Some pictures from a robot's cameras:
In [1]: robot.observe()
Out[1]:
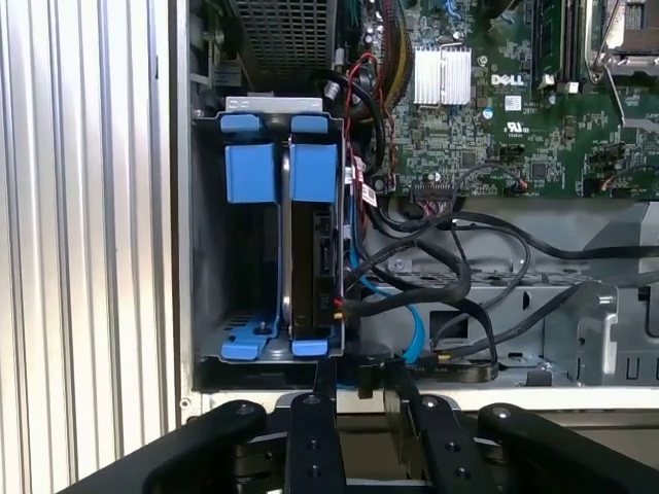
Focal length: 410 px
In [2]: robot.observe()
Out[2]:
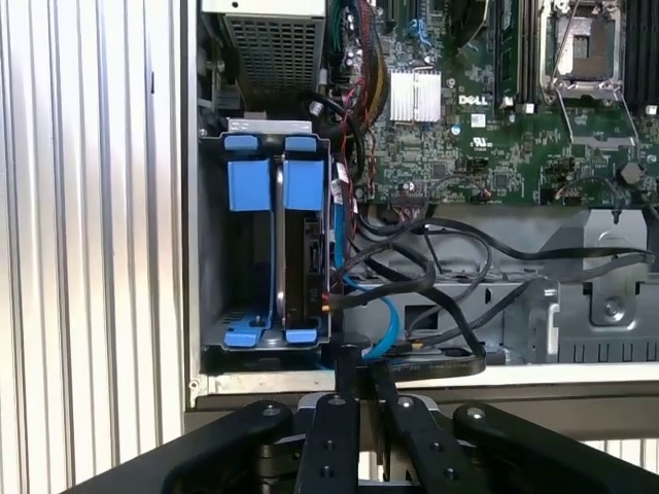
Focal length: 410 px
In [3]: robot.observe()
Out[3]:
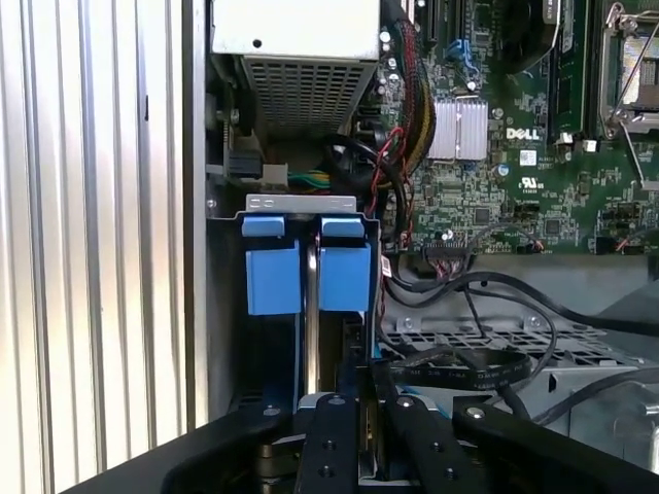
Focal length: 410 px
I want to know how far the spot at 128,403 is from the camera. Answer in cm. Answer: 31
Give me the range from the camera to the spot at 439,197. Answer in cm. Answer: 31
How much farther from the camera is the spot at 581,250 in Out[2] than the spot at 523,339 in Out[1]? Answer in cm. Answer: 4
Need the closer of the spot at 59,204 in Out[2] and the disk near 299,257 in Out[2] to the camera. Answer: disk near 299,257 in Out[2]
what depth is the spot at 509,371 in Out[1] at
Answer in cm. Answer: 22
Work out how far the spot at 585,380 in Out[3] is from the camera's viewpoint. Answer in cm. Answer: 23
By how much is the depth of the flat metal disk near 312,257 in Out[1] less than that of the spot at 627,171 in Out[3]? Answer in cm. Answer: 13
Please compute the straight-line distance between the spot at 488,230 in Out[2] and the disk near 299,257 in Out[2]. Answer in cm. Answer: 23
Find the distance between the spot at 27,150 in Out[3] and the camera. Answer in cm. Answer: 30
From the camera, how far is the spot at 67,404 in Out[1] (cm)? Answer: 34
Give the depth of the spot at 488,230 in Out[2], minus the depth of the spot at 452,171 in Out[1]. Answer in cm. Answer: 6
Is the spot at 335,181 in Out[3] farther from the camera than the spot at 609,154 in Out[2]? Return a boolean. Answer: false
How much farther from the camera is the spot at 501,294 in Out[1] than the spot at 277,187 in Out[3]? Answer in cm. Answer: 4
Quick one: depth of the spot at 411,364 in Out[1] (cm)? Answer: 19
